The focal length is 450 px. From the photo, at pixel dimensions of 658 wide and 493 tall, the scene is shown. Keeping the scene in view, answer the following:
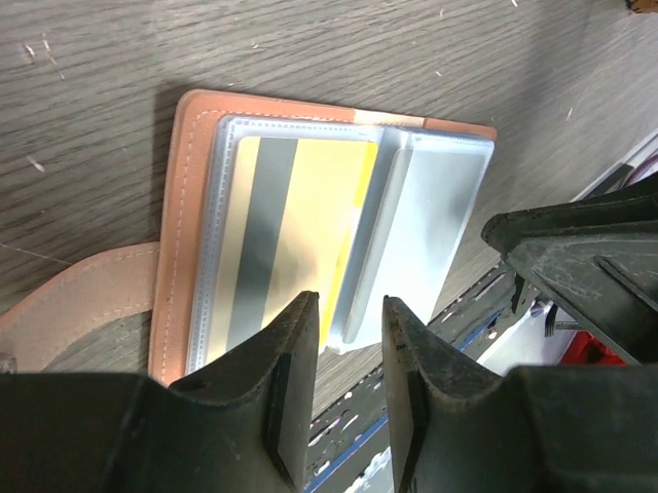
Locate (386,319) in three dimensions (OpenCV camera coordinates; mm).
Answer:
(16, 20, 120)

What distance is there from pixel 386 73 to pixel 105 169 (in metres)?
0.092

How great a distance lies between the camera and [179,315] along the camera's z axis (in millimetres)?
131

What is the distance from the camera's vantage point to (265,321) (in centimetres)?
15.4

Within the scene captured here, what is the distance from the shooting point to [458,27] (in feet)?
0.529

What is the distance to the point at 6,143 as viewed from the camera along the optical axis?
8.9 centimetres

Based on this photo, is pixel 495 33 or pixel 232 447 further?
pixel 495 33

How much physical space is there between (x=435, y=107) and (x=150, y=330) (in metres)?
0.131

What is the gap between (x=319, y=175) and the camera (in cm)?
13.9

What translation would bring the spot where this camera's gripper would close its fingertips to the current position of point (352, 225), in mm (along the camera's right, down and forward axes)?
(2, -26, 11)

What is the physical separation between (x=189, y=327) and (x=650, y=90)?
431 millimetres

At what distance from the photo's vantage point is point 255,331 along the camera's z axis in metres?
0.153

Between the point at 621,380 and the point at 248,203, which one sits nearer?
the point at 621,380

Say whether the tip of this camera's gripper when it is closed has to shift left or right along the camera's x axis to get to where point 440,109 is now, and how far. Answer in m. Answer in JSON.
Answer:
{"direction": "right", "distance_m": 0.039}

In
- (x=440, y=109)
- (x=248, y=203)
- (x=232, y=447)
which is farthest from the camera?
(x=440, y=109)

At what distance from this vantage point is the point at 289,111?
124 mm

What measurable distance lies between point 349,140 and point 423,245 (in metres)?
0.074

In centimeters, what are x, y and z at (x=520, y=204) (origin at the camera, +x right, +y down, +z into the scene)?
(12.8, -2.8, 28.8)

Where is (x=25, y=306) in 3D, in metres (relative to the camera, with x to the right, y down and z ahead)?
(-0.068, 0.013, 0.103)

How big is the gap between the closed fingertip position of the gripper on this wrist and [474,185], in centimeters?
9.5

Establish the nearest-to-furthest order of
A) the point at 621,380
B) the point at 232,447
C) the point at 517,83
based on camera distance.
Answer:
the point at 621,380 → the point at 232,447 → the point at 517,83

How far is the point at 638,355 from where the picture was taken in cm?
17.3

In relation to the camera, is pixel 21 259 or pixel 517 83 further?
pixel 517 83

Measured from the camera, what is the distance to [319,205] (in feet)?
0.478

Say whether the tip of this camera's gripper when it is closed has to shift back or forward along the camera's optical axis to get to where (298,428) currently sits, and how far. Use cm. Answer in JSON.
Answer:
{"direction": "back", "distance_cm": 5.0}

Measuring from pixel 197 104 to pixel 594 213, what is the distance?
17.4cm

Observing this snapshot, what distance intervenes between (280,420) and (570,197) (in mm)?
356
